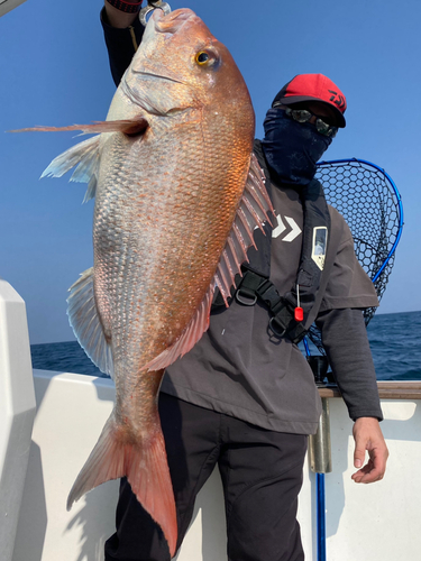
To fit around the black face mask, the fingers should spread 0.22 m.
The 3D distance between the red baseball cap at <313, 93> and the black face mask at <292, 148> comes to 0.15 m.
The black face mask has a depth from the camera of 1.25 m.
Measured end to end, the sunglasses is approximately 0.18 m.
